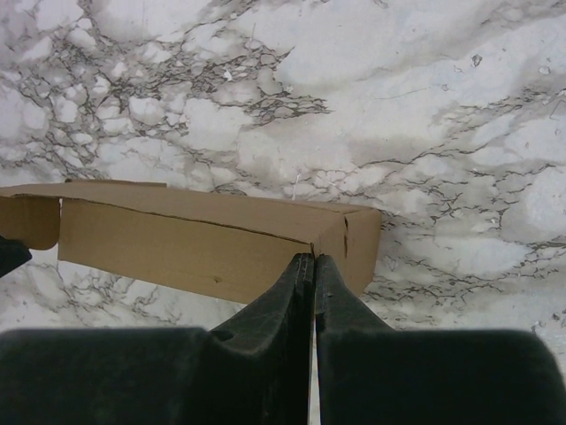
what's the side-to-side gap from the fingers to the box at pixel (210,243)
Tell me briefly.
Probably 55 mm left.
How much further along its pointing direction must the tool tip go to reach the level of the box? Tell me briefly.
Something like 33 mm.
